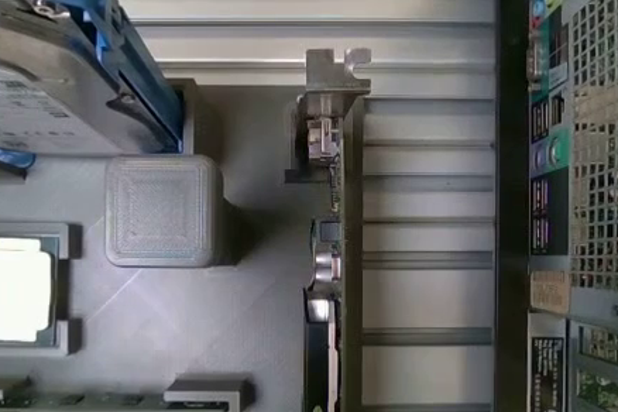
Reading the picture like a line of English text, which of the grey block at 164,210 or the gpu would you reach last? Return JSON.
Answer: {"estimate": "the gpu"}
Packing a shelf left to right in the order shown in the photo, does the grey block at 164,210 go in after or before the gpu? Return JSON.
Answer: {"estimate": "before"}
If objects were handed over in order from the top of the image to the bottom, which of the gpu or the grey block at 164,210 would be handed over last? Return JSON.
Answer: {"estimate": "the gpu"}
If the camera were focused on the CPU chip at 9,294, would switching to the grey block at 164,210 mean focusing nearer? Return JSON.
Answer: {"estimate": "yes"}
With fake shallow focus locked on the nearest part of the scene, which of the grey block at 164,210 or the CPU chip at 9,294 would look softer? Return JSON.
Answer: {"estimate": "the CPU chip"}
